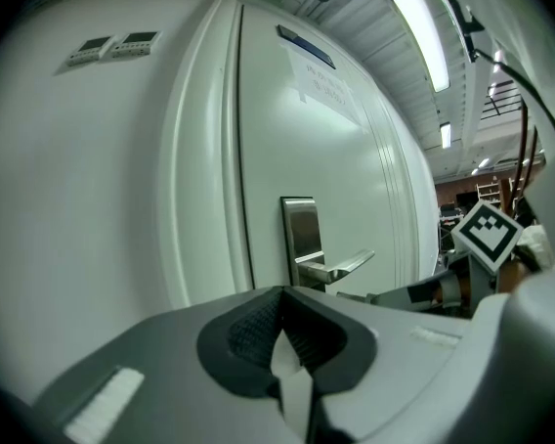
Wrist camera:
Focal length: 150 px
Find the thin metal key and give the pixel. I can't see the thin metal key here.
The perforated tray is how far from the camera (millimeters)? I don't see any perforated tray in this image.
